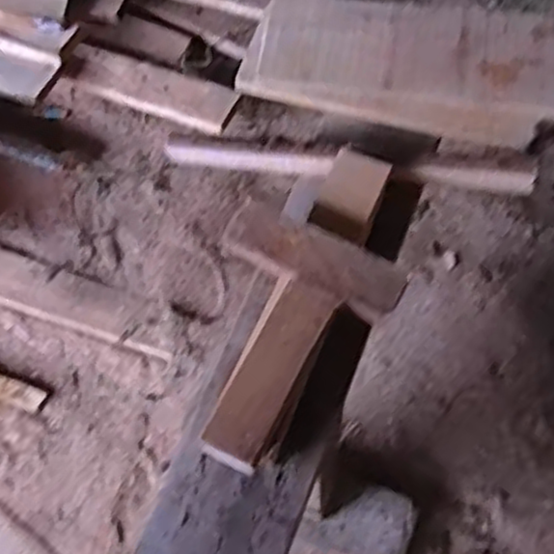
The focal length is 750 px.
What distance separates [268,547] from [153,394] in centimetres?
82.9

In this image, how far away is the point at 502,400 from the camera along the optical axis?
4.248 ft

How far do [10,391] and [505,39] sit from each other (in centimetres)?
104.9

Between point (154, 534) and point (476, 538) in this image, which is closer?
point (154, 534)

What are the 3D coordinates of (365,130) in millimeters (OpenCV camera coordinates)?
(82, -135, 694)

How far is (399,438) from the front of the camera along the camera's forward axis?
4.258ft

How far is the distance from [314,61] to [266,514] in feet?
1.306

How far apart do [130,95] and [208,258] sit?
38.4 cm

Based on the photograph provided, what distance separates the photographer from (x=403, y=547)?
1.184 m

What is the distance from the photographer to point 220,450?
1.673ft

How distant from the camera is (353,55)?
2.252 ft

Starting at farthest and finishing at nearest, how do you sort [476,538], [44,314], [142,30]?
[142,30] → [44,314] → [476,538]

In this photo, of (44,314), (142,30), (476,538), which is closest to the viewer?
(476,538)

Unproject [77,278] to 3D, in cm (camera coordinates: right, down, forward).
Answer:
(-38.6, 0.3, 144.1)

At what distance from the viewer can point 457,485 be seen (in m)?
1.256

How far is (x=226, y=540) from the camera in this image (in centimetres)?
55.1

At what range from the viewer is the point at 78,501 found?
1.279 m

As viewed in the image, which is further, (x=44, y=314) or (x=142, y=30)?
(x=142, y=30)

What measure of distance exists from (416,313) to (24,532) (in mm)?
914

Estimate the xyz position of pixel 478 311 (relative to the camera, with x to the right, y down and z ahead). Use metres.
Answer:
(0.361, 0.061, 1.344)

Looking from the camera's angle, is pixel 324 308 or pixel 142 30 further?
pixel 142 30

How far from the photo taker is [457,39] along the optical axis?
2.226ft

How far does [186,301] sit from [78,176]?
378 mm
